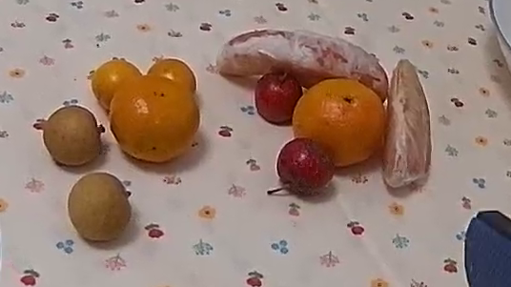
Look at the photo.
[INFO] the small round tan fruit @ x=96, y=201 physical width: 25 mm
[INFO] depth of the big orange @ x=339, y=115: 319 mm
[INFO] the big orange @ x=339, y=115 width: 43 mm
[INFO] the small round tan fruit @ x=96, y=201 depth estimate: 269 mm
